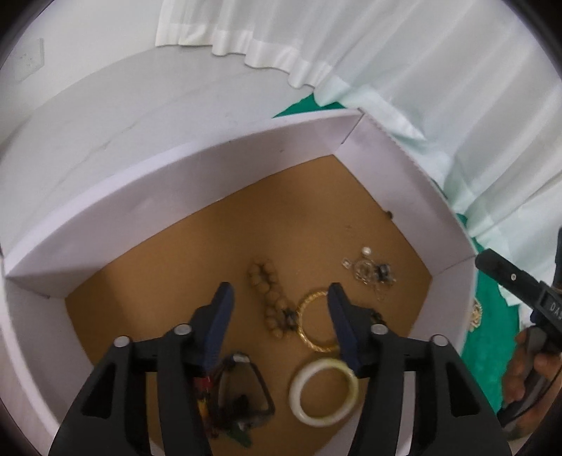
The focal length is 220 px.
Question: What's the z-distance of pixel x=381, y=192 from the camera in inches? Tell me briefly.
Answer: About 12.6 inches from the camera.

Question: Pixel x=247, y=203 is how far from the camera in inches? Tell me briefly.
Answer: Estimated at 9.5 inches.

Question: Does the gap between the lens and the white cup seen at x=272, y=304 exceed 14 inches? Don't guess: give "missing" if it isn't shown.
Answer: missing

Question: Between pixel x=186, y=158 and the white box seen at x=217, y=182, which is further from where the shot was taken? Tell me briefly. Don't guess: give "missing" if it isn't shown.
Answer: The white box seen at x=217, y=182 sits farther back.

